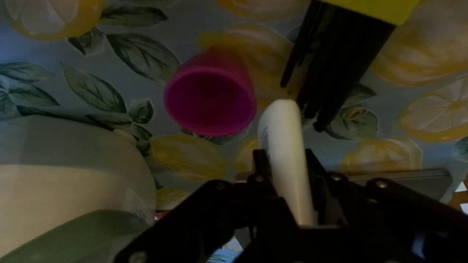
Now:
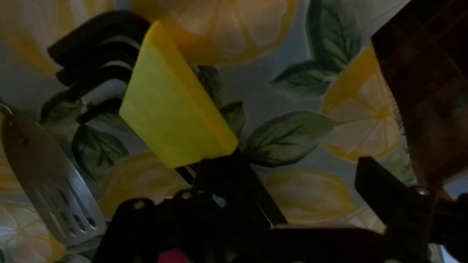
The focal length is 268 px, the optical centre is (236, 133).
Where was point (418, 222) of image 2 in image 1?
on the gripper
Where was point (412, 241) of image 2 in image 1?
on the gripper
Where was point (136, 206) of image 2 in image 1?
on the gripper
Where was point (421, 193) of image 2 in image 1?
on the gripper
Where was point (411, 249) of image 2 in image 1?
on the gripper
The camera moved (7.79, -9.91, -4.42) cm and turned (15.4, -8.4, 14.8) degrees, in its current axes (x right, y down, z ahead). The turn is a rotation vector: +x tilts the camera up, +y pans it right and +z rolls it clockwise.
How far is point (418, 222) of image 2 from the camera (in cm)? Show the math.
Match in image 1: it moves with the camera, so can't triangulate
Depth ~ 8.9 cm
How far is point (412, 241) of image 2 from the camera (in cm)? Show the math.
Match in image 1: it moves with the camera, so can't triangulate
Depth ~ 8.1 cm
